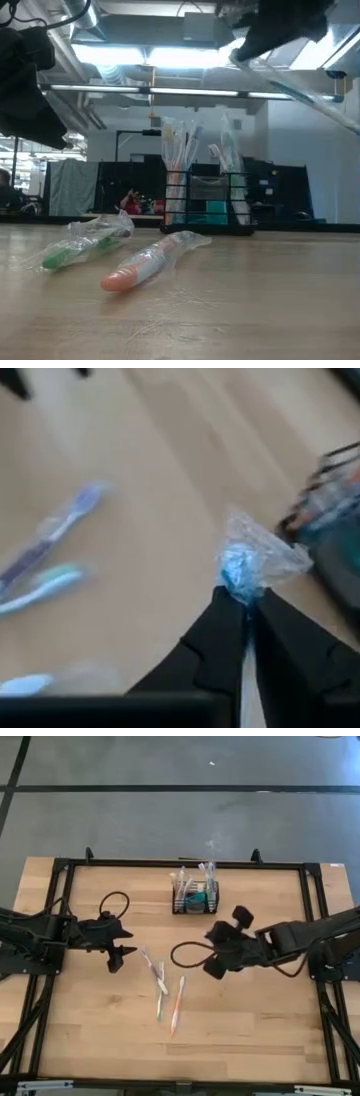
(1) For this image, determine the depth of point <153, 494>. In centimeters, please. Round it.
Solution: 39cm
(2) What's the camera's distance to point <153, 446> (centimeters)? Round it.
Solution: 41cm
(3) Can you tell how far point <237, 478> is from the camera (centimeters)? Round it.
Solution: 41cm
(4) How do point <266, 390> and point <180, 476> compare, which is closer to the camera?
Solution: Point <180, 476>
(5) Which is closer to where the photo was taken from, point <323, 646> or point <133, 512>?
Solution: Point <323, 646>
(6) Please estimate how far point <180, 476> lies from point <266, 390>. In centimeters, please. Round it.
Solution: 17cm
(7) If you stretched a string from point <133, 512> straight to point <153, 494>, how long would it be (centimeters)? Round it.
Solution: 3cm
